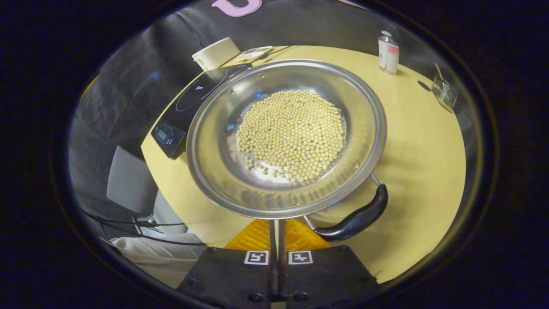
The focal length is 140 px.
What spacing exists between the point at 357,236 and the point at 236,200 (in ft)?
0.531

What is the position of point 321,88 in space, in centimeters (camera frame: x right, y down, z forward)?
(7.9, -13.5, 19.9)

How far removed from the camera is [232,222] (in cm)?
18.1

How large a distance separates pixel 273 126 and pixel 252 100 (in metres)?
0.082

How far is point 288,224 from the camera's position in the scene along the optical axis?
11.0 cm

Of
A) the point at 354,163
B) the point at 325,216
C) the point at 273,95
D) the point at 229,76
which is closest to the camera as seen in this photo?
the point at 354,163

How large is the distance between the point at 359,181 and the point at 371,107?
102 millimetres

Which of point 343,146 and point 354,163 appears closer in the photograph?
point 354,163

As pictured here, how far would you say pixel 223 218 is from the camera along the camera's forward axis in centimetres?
18.8

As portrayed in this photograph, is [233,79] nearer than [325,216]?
No

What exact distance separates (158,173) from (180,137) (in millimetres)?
174

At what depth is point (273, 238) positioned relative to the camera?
0.089 meters

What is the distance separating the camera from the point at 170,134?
26.1 cm

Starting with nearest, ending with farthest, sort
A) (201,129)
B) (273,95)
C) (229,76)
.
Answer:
(201,129), (273,95), (229,76)

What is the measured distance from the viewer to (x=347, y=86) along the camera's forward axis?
0.153 metres

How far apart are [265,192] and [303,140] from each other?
0.098 meters

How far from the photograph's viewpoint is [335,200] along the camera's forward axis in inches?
3.83

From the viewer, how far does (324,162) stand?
16.9cm

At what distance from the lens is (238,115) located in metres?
0.237

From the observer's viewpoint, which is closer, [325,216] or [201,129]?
[325,216]

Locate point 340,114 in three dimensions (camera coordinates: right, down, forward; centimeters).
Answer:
(10.0, -7.6, 18.7)

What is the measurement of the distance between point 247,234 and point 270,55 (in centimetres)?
61.2

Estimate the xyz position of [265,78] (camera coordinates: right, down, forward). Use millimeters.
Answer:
(-19, -166, 216)
